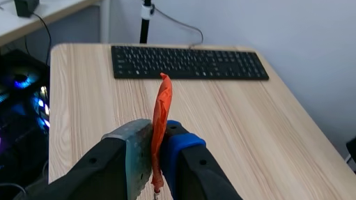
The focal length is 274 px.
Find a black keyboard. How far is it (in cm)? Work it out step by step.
Pixel: (189, 63)
Edges: (112, 62), (261, 63)
Apparent span = sqrt((261 - 112)^2 + (63 - 62)^2) = 149 px
True span ≈ 40.5 cm
Depth = focal length * true span / apparent span = 274 * 40.5 / 149 = 74.5 cm
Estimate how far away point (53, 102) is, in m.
0.542
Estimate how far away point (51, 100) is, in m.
0.547
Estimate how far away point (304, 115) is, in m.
0.674
